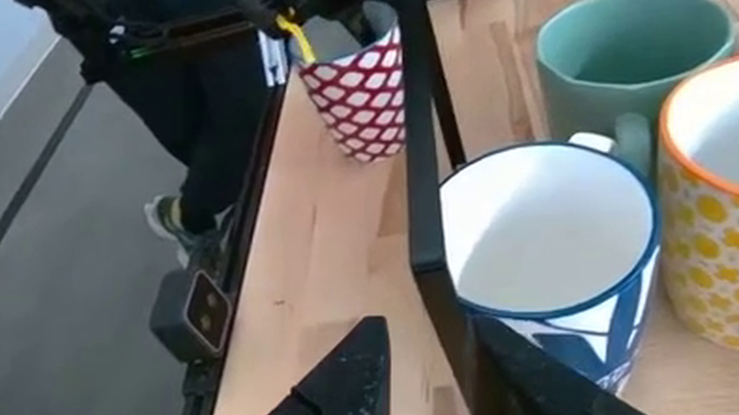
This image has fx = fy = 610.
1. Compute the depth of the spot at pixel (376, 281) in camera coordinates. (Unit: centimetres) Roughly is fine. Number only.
42
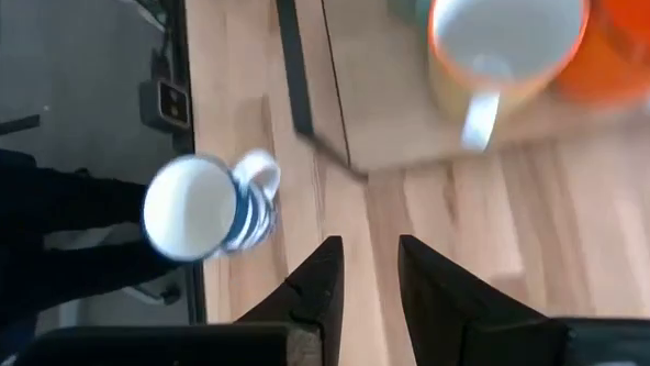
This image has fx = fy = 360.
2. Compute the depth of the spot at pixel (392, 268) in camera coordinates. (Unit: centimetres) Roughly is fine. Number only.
34
